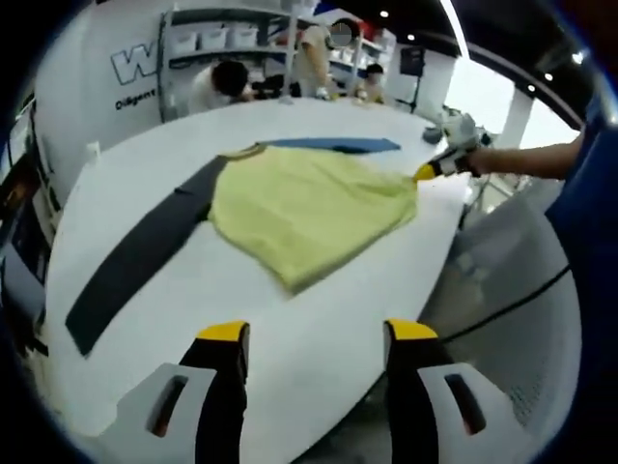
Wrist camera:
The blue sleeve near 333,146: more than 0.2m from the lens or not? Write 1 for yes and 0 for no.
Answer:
1
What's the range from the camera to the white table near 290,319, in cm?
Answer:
19.1cm from the camera.
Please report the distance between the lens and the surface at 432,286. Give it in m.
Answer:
0.237m or so.
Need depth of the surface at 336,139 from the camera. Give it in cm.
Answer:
Depth: 57.7cm.
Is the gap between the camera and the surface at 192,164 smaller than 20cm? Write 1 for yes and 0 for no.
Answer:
0
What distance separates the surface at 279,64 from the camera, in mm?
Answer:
Depth: 2259mm.
